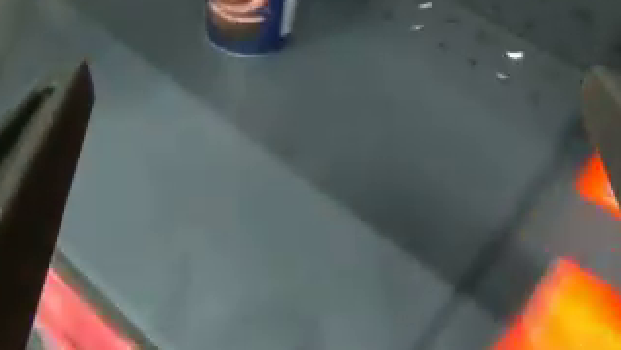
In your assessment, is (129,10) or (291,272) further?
(129,10)

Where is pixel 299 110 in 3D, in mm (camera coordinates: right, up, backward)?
(-7, 43, -421)

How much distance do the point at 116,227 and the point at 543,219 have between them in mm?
252

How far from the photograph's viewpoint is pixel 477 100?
0.447m

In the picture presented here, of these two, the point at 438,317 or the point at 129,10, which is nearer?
the point at 438,317

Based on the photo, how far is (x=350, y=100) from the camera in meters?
0.431

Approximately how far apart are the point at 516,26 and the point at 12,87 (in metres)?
0.332

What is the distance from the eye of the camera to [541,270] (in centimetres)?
37.5

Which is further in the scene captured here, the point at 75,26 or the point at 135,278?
the point at 75,26

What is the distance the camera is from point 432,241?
0.379 meters

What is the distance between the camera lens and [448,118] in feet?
1.422

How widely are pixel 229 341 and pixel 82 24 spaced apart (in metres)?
0.251

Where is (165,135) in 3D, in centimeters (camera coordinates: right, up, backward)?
(-9.0, 2.5, -39.5)

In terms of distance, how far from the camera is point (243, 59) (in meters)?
0.440

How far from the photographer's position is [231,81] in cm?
42.8

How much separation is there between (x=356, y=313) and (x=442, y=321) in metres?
0.046

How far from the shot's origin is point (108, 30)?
0.440m

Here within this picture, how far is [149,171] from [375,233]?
0.138 m

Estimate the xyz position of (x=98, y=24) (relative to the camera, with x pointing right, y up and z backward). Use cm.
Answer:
(-15.1, 10.7, -44.3)

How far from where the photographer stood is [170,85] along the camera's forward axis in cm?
41.9

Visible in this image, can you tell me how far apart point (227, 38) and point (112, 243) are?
6.45 inches
